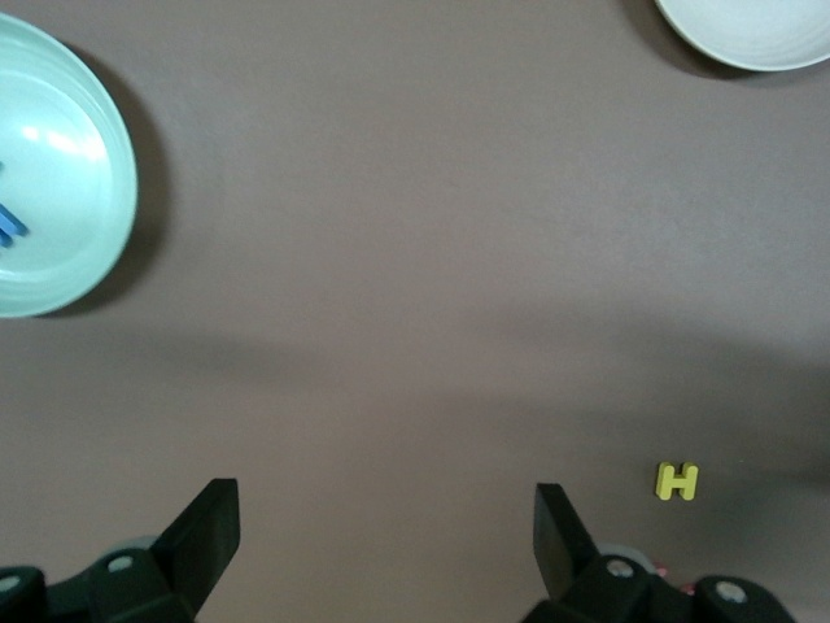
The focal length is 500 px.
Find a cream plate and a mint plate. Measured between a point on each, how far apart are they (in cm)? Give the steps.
Cream plate: pixel (751, 33), depth: about 35.6 cm
Mint plate: pixel (78, 169), depth: about 35.2 cm
Offset across the image: about 48.8 cm
Depth offset = 35.6 - 35.2 = 0.4 cm
Straight-line distance = sqrt(offset across the image^2 + depth offset^2) = sqrt(48.8^2 + 0.4^2) = 48.8 cm
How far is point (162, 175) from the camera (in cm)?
36.2
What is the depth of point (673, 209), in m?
0.38
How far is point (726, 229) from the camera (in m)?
0.39
